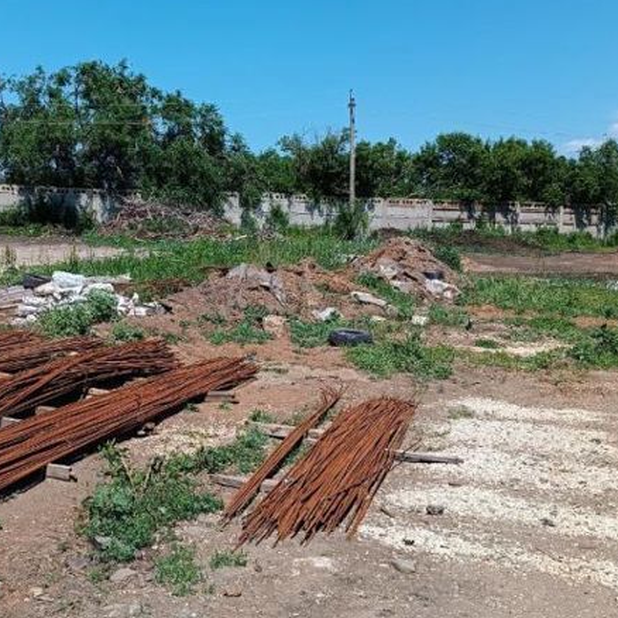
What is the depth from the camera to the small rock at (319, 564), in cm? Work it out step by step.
Edges: (298, 559), (335, 565)
Real size across the view: about 22.3 cm
Apparent size = sqrt((335 - 298)^2 + (565 - 559)^2) = 37 px
Focal length: about 870 px
Depth = focal length * real size / apparent size = 870 * 22.3 / 37 = 524.4 cm
